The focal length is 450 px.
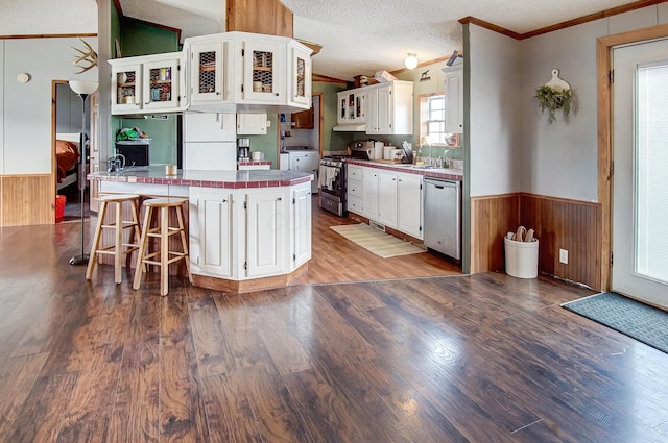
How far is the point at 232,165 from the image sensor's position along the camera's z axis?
5.96 meters

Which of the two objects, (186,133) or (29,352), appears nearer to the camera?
(29,352)

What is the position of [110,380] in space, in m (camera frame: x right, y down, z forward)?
(-1.14, 0.81, 2.27)

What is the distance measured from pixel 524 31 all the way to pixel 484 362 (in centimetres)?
324

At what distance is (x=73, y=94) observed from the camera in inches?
361

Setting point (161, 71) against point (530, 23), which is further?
point (161, 71)

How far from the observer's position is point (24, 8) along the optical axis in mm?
5148

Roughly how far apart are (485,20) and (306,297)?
2.93 metres

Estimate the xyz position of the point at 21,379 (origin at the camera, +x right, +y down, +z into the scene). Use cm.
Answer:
(-158, 80, 225)

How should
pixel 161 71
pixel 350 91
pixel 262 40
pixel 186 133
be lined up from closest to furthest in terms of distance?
pixel 262 40 < pixel 161 71 < pixel 186 133 < pixel 350 91

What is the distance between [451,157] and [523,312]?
290cm

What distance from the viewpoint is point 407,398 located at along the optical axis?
2131 millimetres

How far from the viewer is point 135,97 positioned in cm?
489

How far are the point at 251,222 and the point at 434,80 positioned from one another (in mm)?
3750

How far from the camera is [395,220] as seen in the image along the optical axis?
5.80m

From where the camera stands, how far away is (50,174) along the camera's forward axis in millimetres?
6457

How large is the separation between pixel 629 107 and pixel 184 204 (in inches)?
146

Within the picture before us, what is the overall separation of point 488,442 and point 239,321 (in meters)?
1.83

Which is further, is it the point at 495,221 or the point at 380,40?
the point at 380,40

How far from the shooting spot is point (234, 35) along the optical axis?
3912 mm

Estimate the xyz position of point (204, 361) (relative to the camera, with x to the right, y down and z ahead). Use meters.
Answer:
(-0.73, 0.79, 2.50)

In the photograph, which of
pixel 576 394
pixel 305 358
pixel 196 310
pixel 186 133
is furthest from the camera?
pixel 186 133

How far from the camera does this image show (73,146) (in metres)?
9.02
